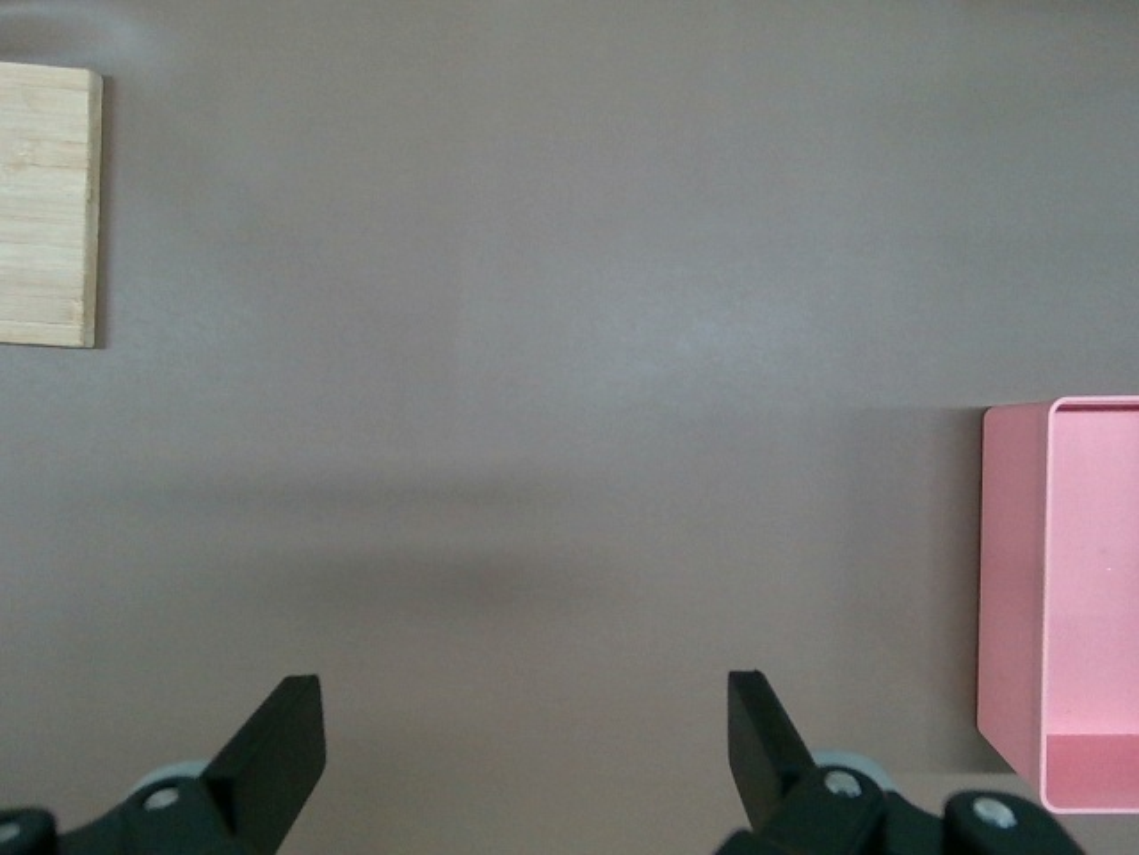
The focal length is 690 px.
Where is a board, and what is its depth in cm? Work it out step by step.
Pixel: (45, 207)
Opposite edges: (51, 66), (51, 346)
Apparent span = 346 − 66 = 280 px
Physical span ≈ 24.0 cm
Depth = focal length × physical span / apparent span = 690 × 24.0 / 280 = 59.1 cm
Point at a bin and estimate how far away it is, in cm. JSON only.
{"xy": [1015, 590], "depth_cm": 56.4}
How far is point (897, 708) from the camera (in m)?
0.630
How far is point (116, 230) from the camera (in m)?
0.615
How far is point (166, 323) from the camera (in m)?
0.619
